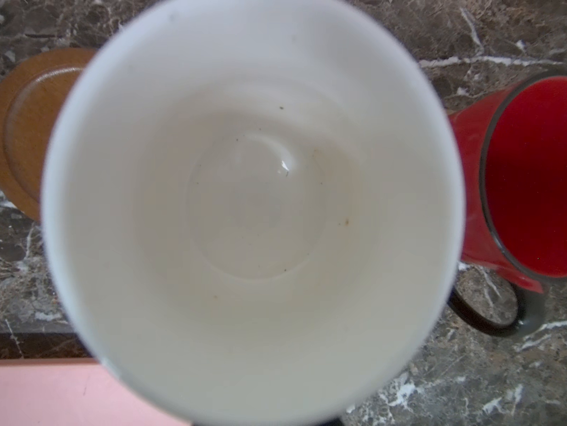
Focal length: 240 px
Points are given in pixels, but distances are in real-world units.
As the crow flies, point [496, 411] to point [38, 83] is 0.43 metres.
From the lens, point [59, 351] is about 0.15 metres away.
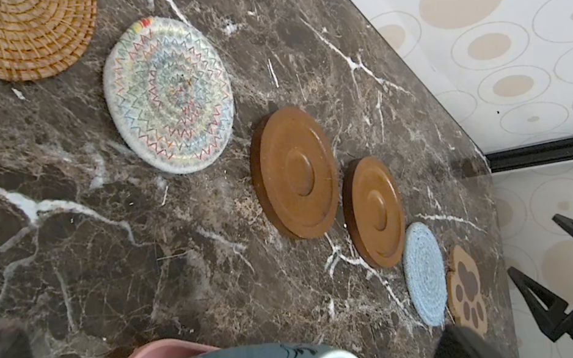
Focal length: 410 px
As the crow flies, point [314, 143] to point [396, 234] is 0.16 metres.
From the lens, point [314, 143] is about 0.39 metres away.
